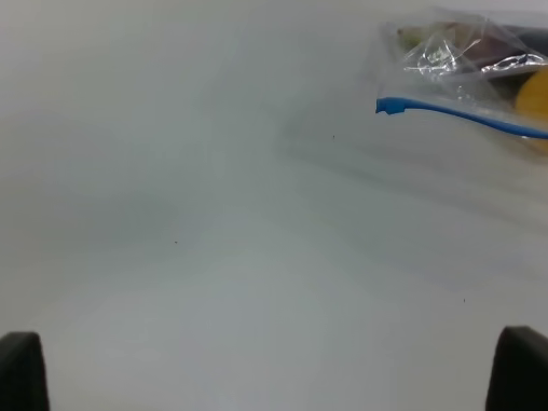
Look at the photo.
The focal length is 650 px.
Compute the depth of the surface at x=357, y=4 in camera coordinates.
49.0 centimetres
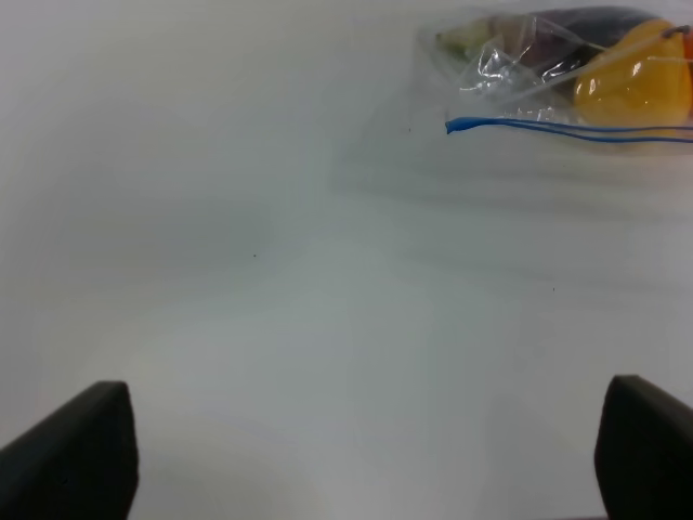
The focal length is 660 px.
Compute the depth of the surface at x=418, y=224 in camera coordinates.
35.8 centimetres
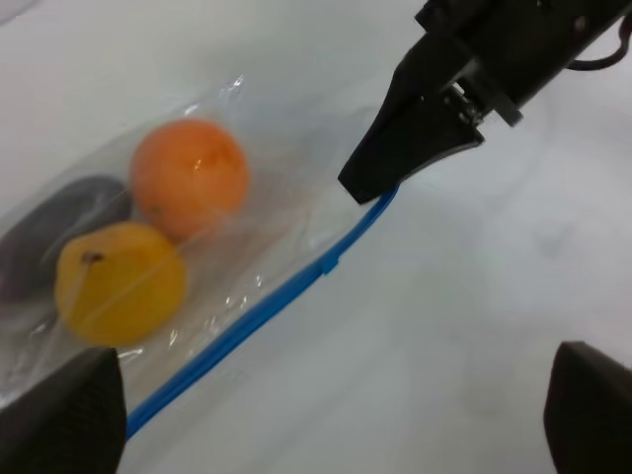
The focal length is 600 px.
Compute the depth of the surface at x=328, y=196 in camera coordinates.
40.6 centimetres
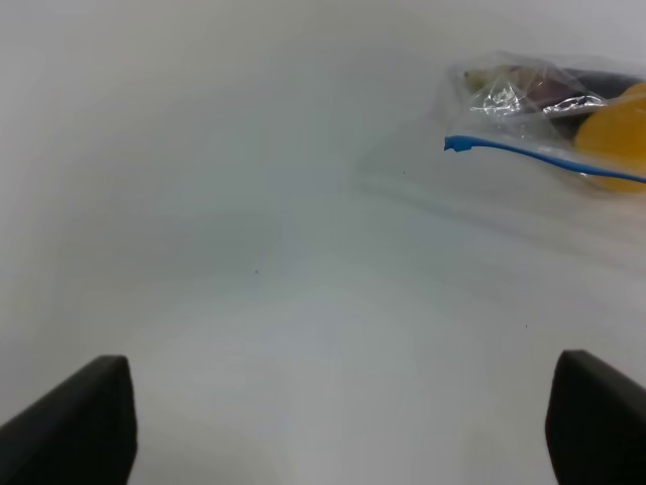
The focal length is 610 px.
Compute the depth of the surface at x=616, y=336 in camera coordinates.
34.3 centimetres
